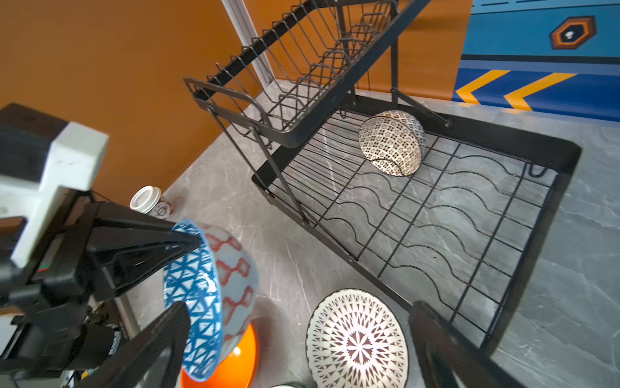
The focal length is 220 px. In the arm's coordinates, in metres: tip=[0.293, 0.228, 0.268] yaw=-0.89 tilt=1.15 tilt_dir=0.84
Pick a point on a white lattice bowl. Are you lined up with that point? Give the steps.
White lattice bowl: pixel (356, 345)
Where the gripper would land if lowered vertically: (362, 347)
Gap right in the picture ≈ -0.007 m
Gap up in the picture ≈ 0.003 m
Picture right, in the arm's axes = (cos(yaw), sin(yaw)) = (cos(-0.89), sin(-0.89)) = (0.629, -0.777)
Picture up, in the arm's axes = (-sin(yaw), cos(yaw)) = (0.777, 0.629)
Move = gap right · picture right + gap up · picture up = -0.007 · (0.629, -0.777) + 0.003 · (0.777, 0.629) = (-0.002, 0.007) m
New position = tip + move = (0.293, 0.228) + (-0.002, 0.007) = (0.291, 0.235) m
Length of the move = √((-0.002)² + 0.007²) = 0.007 m
Lined up (within 0.02 m)? 0.007 < 0.02, so yes
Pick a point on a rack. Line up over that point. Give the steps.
Rack: pixel (442, 232)
Where the gripper would land if lowered vertically: (362, 347)
Gap right in the picture ≈ 0.142 m
Gap up in the picture ≈ 0.132 m
Picture right, in the arm's axes = (cos(yaw), sin(yaw)) = (cos(-0.89), sin(-0.89)) = (0.629, -0.777)
Picture up, in the arm's axes = (-sin(yaw), cos(yaw)) = (0.777, 0.629)
Move = gap right · picture right + gap up · picture up = 0.142 · (0.629, -0.777) + 0.132 · (0.777, 0.629) = (0.192, -0.027) m
New position = tip + move = (0.293, 0.228) + (0.192, -0.027) = (0.485, 0.201) m
Length of the move = √(0.192² + (-0.027)²) = 0.194 m
Lined up already (within 0.02 m)? 0.194 ≥ 0.02, so no
